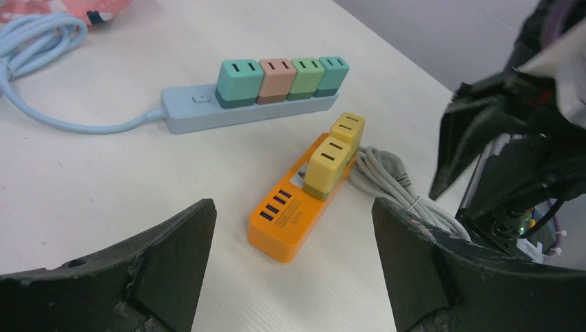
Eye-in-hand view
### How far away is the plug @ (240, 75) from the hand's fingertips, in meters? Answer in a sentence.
The gap is 0.190 meters.

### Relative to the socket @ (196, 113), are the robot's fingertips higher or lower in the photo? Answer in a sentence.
The robot's fingertips are lower in the photo.

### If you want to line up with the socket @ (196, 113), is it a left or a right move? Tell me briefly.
From what I can see, left.

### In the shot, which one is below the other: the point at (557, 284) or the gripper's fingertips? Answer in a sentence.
The point at (557, 284) appears below the gripper's fingertips in the shot.

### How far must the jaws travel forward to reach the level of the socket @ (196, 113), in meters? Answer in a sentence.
That'd be 0.156 meters.

